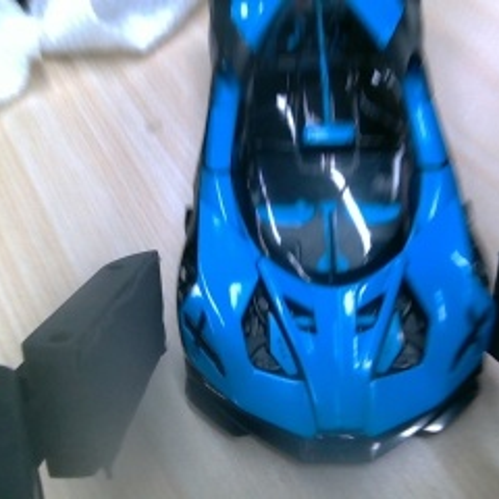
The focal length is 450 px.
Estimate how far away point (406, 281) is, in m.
0.098
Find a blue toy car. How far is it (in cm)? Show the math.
Pixel: (333, 302)
Edge pixels: (188, 230), (466, 230)
Size in pixels = 466 - 188 = 278 px
Real size ≈ 6.3 cm
Depth = focal length × real size / size in pixels = 450 × 6.3 / 278 = 10.2 cm
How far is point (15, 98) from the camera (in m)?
0.163
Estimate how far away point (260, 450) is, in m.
0.101
